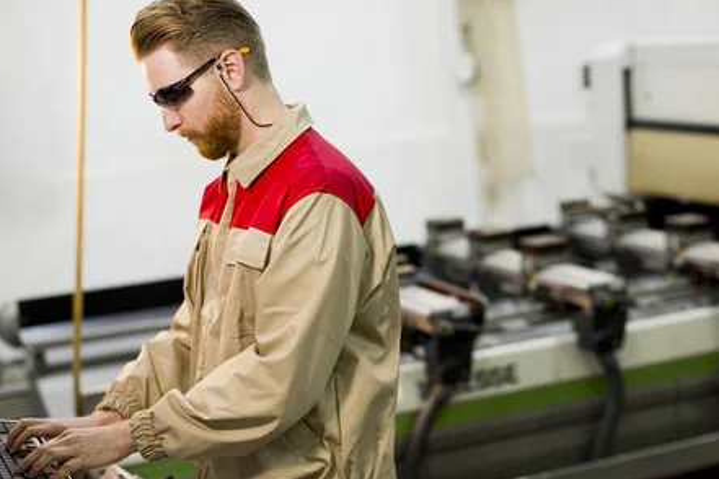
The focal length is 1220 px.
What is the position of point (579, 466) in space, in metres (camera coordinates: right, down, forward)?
(0.71, 0.73, 3.91)

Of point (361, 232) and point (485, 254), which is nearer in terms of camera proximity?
point (361, 232)

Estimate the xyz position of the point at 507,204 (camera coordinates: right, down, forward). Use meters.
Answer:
(0.67, -0.16, 5.51)

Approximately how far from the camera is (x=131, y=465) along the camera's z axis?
11.2ft

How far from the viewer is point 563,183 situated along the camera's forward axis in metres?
5.66

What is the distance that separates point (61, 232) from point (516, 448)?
1.90 meters

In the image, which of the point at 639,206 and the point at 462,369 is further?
the point at 639,206

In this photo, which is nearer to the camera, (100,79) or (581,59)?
(100,79)

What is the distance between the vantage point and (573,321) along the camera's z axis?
13.2 ft

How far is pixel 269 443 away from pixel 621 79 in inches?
129

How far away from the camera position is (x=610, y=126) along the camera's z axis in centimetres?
502

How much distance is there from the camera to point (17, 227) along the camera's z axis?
458 cm

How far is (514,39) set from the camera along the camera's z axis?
5.27 metres

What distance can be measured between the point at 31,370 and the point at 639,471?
6.57 ft

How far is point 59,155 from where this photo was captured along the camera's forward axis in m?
4.58

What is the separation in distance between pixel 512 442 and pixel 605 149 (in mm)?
1598

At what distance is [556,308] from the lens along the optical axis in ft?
13.7

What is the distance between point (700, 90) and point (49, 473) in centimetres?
333

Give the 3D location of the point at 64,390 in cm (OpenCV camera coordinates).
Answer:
(-90, 46, 372)

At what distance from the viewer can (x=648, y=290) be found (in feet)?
14.4

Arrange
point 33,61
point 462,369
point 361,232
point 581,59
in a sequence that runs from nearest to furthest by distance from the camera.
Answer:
point 361,232 → point 462,369 → point 33,61 → point 581,59

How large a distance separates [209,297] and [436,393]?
5.50ft

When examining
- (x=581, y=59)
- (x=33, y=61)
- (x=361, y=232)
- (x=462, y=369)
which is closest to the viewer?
(x=361, y=232)
